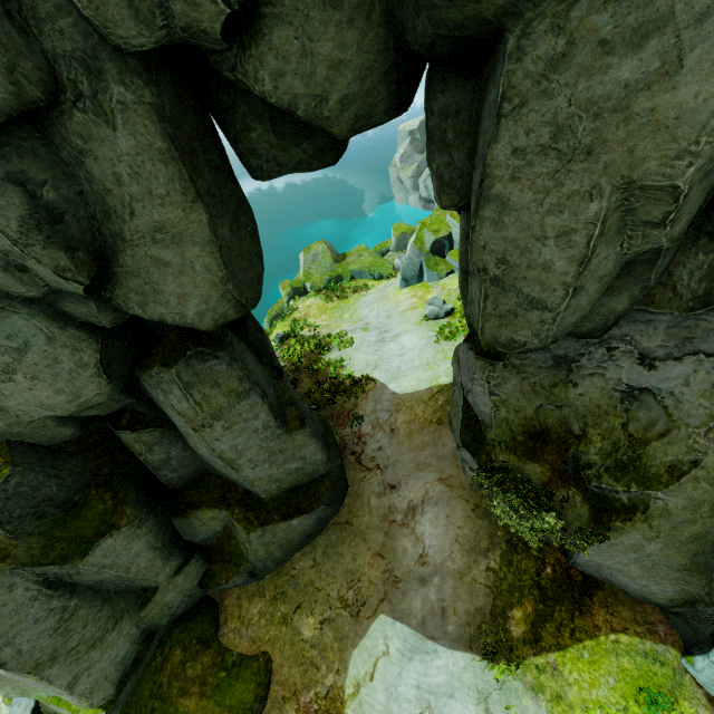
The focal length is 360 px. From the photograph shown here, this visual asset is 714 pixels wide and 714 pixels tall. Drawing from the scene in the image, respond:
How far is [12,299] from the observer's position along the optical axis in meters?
5.37

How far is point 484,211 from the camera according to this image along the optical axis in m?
3.98

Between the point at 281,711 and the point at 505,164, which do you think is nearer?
the point at 505,164

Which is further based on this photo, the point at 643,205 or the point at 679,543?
the point at 679,543

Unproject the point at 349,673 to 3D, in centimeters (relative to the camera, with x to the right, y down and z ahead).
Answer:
(-18, 766, 865)

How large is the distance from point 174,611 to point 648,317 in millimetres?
12992

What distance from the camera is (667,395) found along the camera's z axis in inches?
215

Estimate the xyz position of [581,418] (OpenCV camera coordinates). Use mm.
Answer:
(4024, 1108, 6391)

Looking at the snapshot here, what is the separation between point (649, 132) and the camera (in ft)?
8.75

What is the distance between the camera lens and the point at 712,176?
120 inches

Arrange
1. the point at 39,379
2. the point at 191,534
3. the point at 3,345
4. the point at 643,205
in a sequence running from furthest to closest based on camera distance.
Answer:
the point at 191,534
the point at 39,379
the point at 3,345
the point at 643,205

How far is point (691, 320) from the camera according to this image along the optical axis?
15.2 feet

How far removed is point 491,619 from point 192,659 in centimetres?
766

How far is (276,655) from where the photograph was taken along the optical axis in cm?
914

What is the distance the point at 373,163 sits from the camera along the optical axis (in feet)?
239

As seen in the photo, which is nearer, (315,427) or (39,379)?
(39,379)

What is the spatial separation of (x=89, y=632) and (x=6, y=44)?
36.6 feet

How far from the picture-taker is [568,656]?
7.23 meters

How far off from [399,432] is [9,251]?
985 centimetres

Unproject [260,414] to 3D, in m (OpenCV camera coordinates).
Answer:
(-2.36, 1.40, 8.72)

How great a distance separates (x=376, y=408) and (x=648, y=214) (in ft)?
33.1

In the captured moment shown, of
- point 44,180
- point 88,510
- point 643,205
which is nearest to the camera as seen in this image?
point 643,205

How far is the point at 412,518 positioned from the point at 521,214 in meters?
8.62
